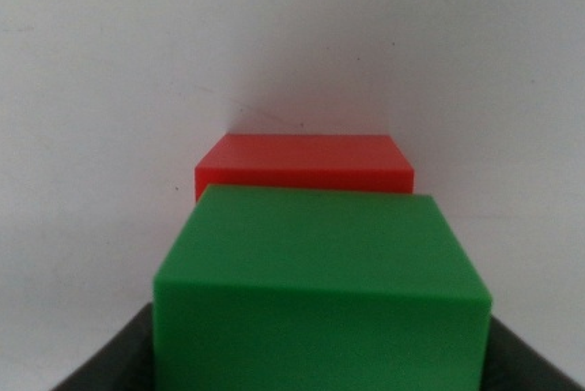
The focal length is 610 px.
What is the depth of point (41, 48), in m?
0.177
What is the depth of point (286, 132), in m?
0.183
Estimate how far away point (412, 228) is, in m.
0.128
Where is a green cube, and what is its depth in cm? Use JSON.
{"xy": [321, 308], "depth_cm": 9.9}
